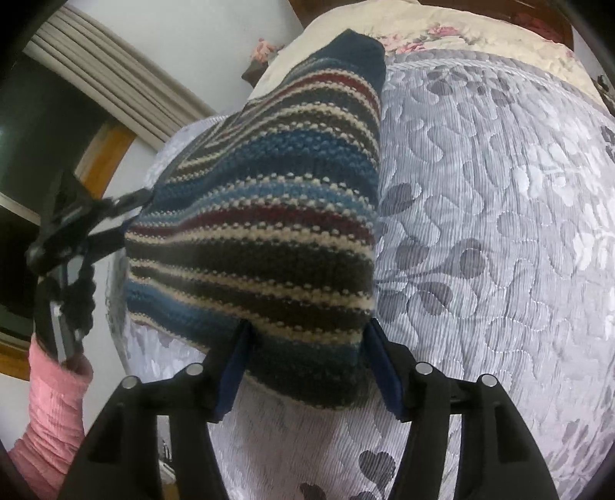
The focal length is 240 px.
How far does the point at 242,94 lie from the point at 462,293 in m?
1.83

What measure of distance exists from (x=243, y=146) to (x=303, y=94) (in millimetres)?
52

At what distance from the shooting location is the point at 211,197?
0.14 m

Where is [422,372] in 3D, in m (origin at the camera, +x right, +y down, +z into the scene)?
(0.043, 0.042, 0.075)

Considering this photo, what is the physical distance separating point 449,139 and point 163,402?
226mm

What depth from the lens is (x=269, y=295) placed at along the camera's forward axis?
11.9 cm

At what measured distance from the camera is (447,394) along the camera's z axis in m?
0.06

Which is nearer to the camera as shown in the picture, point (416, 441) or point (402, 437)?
point (416, 441)

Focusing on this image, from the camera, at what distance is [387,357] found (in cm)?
8.8

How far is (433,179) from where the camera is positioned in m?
0.14

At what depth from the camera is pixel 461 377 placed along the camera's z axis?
9.9 cm

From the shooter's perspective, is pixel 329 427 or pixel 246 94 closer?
pixel 329 427

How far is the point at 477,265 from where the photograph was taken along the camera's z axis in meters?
0.11

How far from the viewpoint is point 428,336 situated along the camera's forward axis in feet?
0.38

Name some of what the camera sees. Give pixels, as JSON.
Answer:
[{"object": "pink ribbed sleeve", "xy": [50, 415]}]

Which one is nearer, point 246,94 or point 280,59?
point 280,59

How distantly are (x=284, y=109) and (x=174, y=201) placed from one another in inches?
5.49

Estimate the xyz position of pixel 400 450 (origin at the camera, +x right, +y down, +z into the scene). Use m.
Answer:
(0.054, 0.111, 0.098)
